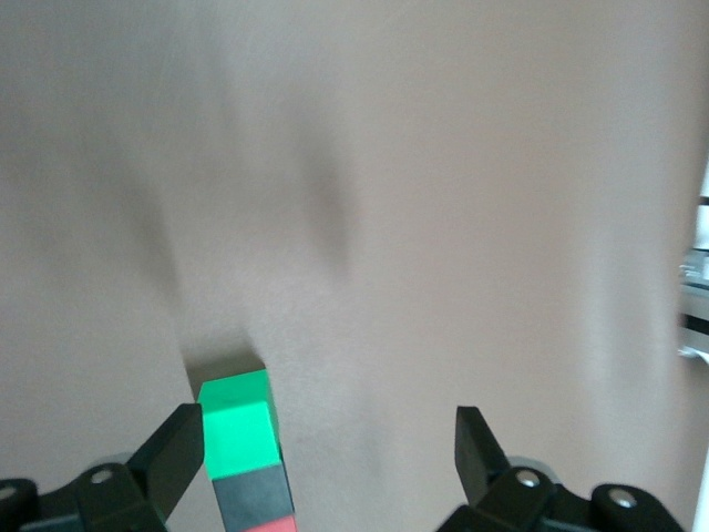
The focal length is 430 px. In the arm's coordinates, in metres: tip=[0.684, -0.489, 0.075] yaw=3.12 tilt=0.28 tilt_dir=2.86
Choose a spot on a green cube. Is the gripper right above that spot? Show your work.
Green cube: at (242, 443)
Spot straight below the gripper: (302, 362)
Gap right in the image ≈ -0.035 m
Gap up in the image ≈ -0.022 m
Image right, in the arm's axes = (cos(yaw), sin(yaw)) = (cos(3.12), sin(3.12)) = (-1.000, 0.022)
Image up, in the arm's axes = (-sin(yaw), cos(yaw)) = (-0.022, -1.000)
Move = gap right * image right + gap up * image up = -0.035 * (-1.000, 0.022) + (-0.022) * (-0.022, -1.000) = (0.035, 0.021) m
Target = tip + move = (0.684, -0.489) + (0.035, 0.021) = (0.719, -0.468) m
Distance to move = sqrt(0.035^2 + 0.021^2) = 0.041 m
Lined up (within 0.02 m)? 0.041 >= 0.02, so no
